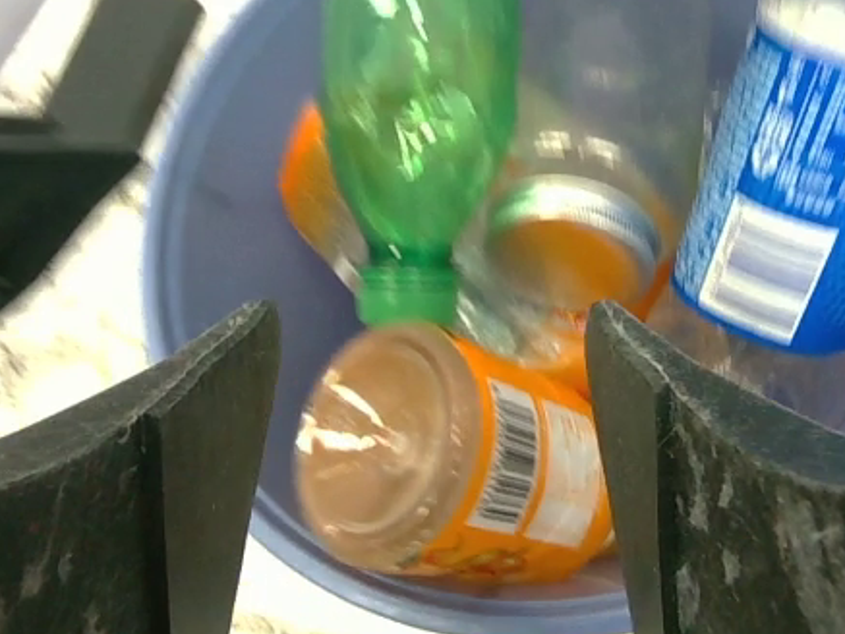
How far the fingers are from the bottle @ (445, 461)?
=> 1.7 inches
